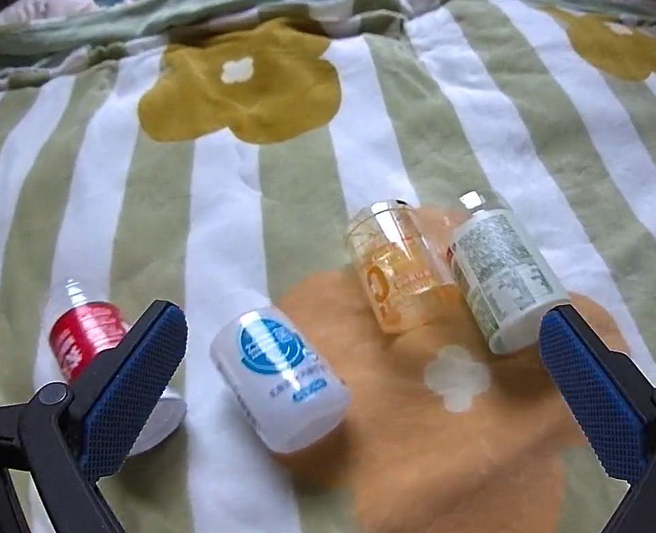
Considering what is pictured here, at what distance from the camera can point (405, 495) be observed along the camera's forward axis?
23.4cm

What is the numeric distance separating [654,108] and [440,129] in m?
0.270

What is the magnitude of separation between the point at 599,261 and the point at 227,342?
0.980 feet

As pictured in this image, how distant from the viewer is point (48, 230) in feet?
1.166

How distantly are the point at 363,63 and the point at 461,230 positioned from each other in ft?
0.920

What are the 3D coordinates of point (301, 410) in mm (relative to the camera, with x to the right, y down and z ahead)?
(-15, 79, 219)

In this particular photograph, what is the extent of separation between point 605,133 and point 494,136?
0.129 meters

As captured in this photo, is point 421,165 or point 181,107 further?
point 181,107

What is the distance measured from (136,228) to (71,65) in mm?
348

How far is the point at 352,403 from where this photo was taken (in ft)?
0.895

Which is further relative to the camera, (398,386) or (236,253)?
(236,253)

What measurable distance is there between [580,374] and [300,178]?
32.5 centimetres

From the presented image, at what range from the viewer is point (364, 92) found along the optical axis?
0.434 meters

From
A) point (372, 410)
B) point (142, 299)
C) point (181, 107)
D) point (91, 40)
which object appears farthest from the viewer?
point (91, 40)

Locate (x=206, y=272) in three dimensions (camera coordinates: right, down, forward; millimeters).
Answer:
(-99, 7, 335)

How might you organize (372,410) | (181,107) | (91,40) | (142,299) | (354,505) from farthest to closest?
1. (91,40)
2. (181,107)
3. (142,299)
4. (372,410)
5. (354,505)

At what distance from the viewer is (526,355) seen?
27.5cm

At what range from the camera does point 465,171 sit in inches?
14.69

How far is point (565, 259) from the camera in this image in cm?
31.4

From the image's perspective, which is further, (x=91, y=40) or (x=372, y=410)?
(x=91, y=40)

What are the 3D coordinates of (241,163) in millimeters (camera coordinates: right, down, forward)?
(-86, -98, 395)

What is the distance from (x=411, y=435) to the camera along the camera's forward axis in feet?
0.843

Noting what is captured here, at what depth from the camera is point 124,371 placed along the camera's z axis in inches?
3.46
